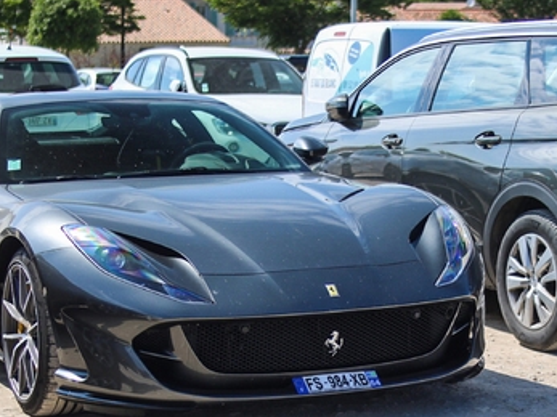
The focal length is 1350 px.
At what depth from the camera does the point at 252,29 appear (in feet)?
229

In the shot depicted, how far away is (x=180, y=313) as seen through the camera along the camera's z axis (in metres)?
5.18

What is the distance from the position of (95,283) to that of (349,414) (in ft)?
4.07

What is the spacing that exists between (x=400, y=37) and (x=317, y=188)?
8.11 metres

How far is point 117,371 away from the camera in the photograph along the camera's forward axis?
206 inches

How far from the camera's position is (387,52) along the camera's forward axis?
14.1 m

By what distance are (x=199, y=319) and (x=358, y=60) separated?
963 centimetres

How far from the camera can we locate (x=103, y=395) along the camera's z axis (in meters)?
5.30

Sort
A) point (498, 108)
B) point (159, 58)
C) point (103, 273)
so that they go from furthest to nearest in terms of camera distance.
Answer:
1. point (159, 58)
2. point (498, 108)
3. point (103, 273)

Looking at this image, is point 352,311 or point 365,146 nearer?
point 352,311

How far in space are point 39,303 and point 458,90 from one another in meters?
3.57

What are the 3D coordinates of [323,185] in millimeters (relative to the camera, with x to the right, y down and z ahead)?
(213, -110, 6414)

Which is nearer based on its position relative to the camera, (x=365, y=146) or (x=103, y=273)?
(x=103, y=273)

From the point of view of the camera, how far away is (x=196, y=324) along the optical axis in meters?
5.23

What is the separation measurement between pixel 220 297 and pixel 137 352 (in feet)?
1.26

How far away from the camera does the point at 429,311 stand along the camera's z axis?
5.61 meters

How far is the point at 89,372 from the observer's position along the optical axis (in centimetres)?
531

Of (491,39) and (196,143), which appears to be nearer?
(196,143)

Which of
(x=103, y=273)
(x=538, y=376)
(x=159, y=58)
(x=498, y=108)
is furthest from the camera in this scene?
(x=159, y=58)

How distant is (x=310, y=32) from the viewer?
2636 inches

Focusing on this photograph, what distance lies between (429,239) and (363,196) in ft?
1.56

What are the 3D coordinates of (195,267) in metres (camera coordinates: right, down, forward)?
(-0.33, 0.23, 5.34)

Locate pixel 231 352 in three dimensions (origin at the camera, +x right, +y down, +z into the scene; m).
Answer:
(-0.18, 0.56, 5.29)
